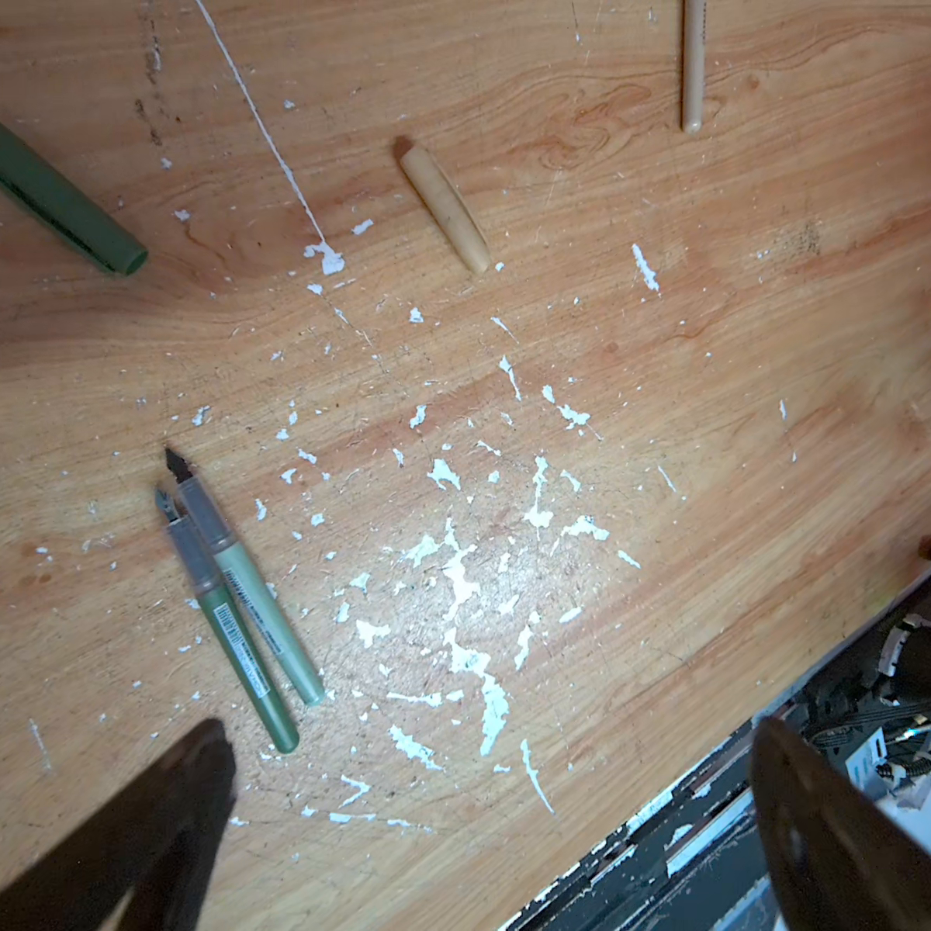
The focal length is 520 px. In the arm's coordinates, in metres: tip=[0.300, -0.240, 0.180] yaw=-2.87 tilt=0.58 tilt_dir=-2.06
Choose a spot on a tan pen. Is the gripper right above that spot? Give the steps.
Tan pen: pixel (693, 91)
Where the gripper would land: (341, 546)
Offset right in the image ≈ 0.198 m
Offset up in the image ≈ 0.226 m
Image right, in the arm's axes = (cos(yaw), sin(yaw)) = (cos(-2.87), sin(-2.87)) = (-0.963, -0.268)
Image up, in the arm's axes = (-sin(yaw), cos(yaw)) = (0.268, -0.963)
Move = offset right × image right + offset up × image up = 0.198 × (-0.963, -0.268) + 0.226 × (0.268, -0.963) = (-0.130, -0.271) m
Target = tip + move = (0.300, -0.240) + (-0.130, -0.271) = (0.170, -0.511) m
Distance to move = √((-0.130)² + (-0.271)²) = 0.301 m
Lined up (within 0.02 m)? 0.301 ≥ 0.02, so no
